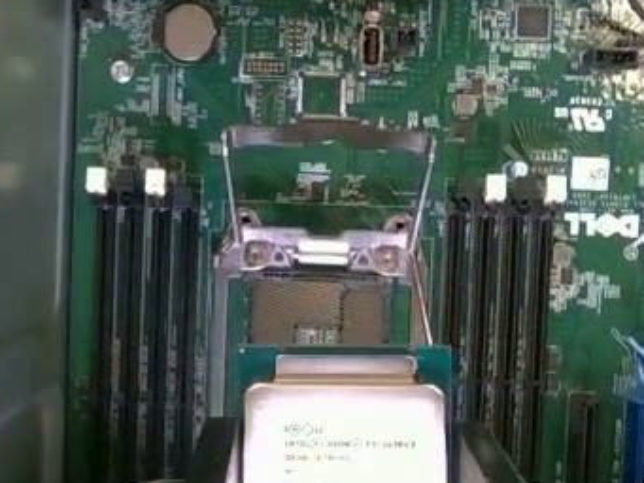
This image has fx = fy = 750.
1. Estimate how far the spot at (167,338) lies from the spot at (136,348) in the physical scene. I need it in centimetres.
~1.1 cm
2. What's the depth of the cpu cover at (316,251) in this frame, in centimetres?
That's 25.9 cm.
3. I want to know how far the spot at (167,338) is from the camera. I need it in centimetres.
The spot at (167,338) sits about 26.6 cm away.
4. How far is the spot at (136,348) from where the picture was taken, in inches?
10.4 in from the camera.
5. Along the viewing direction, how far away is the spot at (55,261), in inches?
10.1 in, roughly.
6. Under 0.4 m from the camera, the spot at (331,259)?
Yes
